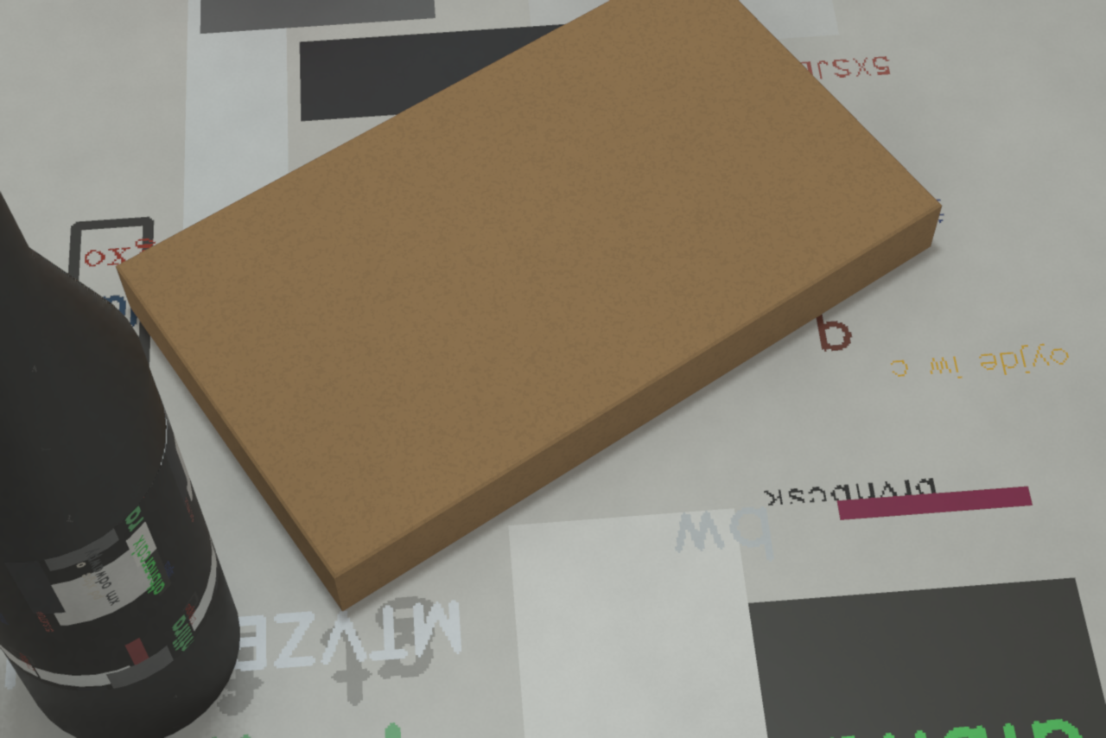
Q1. How far from the camera would you say the point at (273, 354) is?
A1. Approximately 557 mm

Q2. Less than 850 mm between the lens and the box at (520, 275)? Yes or no?
A2. Yes

Q3. Estimate depth: the point at (650, 295).
A3. Approximately 567 mm

Q4. What's the length of the vector from the point at (441, 337) to the point at (650, 295)?
A4. Approximately 63 mm

